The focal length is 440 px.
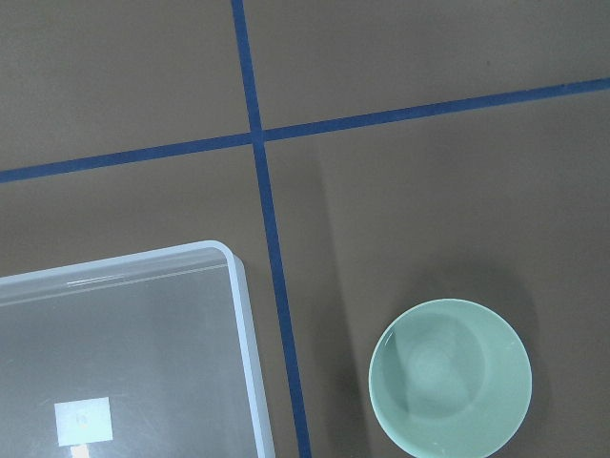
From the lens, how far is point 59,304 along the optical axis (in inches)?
14.37

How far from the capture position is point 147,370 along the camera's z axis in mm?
363

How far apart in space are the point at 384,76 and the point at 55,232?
30.6 centimetres

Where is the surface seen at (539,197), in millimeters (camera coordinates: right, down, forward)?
(199, -29, 376)

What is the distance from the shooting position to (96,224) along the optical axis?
370 millimetres

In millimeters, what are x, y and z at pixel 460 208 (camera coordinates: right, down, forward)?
(131, -20, 375)

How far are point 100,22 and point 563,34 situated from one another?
40.0 centimetres

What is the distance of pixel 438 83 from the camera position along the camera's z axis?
14.95 inches

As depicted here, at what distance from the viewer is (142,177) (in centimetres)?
37.3

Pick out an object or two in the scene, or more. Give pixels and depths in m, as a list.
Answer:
- bowl (450, 377): 0.366 m

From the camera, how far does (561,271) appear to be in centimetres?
37.3

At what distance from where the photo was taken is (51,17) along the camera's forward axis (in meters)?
0.379

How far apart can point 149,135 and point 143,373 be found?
19.8 centimetres

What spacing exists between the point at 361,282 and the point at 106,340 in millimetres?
216

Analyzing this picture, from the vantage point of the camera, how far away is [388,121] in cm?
37.8
